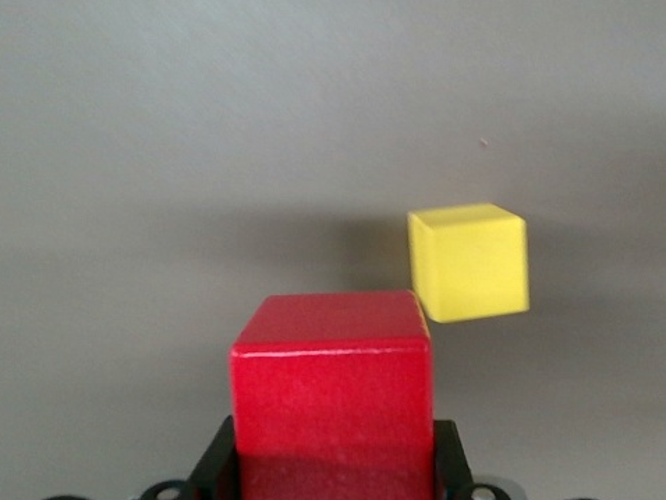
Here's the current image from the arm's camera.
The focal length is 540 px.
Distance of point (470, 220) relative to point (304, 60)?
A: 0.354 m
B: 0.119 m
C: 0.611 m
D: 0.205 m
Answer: B: 0.119 m
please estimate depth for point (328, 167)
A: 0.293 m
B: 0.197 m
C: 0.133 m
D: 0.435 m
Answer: A: 0.293 m
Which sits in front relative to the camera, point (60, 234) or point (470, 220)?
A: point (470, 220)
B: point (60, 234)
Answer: A: point (470, 220)
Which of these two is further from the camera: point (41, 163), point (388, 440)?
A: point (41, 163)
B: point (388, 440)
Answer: A: point (41, 163)
